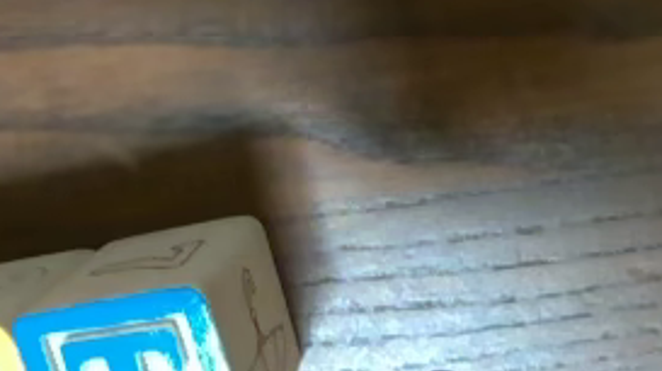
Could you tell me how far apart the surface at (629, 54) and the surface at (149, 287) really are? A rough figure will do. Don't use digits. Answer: eighty millimetres
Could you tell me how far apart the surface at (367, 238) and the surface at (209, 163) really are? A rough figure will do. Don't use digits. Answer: thirty millimetres
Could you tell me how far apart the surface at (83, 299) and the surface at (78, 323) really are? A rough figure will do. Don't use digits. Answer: three millimetres
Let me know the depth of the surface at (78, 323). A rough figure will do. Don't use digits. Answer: one hundred fourteen millimetres
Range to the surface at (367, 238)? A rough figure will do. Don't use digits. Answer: one hundred thirty-four millimetres
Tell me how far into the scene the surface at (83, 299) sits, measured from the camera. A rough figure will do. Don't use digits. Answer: one hundred fifteen millimetres
